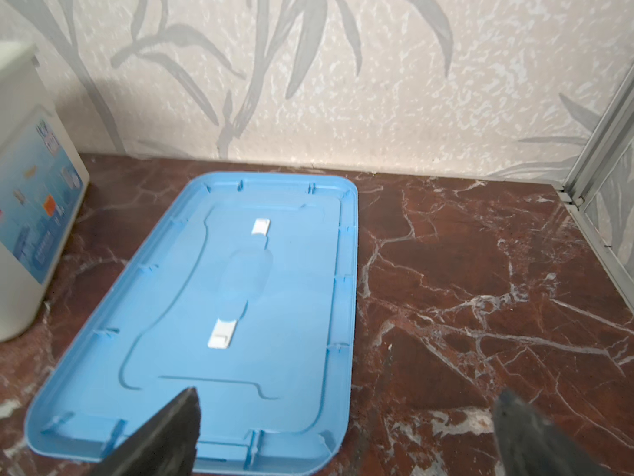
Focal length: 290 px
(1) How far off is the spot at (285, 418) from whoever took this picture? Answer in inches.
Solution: Roughly 9.3 in from the viewpoint.
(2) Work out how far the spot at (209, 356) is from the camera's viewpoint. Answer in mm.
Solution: Roughly 275 mm from the viewpoint.
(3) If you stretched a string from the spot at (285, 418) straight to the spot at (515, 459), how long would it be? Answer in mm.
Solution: My estimate is 192 mm.
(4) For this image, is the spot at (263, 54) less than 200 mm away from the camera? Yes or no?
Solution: No
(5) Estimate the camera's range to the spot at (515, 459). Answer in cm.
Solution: It's about 7.8 cm away.
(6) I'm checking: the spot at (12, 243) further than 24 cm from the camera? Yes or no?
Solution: Yes
